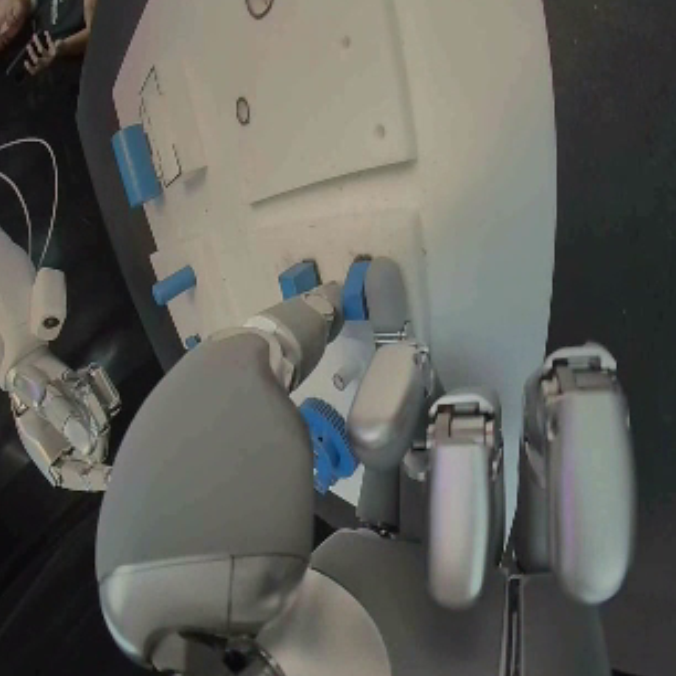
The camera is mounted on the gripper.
Question: How far off is the surface at (431, 279) from whoever took this picture? No need to be exact. Don't use digits.
Answer: Thirteen centimetres

Question: Find which of the surface at (482, 217) and the surface at (197, 100) lies farther from the camera.
Answer: The surface at (197, 100)

Question: Note to self: check how much farther the surface at (230, 160) is from the camera than the surface at (259, 51). No need to be exact. Don't use digits.
Answer: Five centimetres

Question: At what distance from the camera does the surface at (365, 341) appear? No need to be exact. Don't use digits.
Answer: Seventeen centimetres

Question: Is the surface at (286, 153) in excess of 30 centimetres from the lens?
Answer: No

